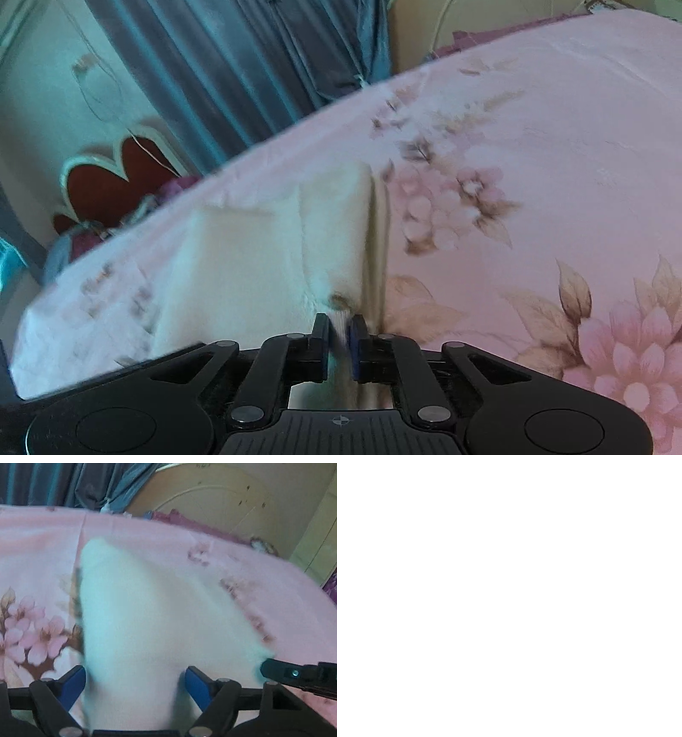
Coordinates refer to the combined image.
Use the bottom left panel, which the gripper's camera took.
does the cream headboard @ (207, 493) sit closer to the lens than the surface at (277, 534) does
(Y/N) Y
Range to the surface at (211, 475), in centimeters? ~151.7 cm
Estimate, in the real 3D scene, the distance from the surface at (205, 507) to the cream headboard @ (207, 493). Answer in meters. ~0.121 m
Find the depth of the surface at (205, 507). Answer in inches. ~66.1 in
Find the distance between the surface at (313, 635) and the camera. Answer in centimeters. ~40.2 cm
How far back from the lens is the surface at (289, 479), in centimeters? ~179.5 cm
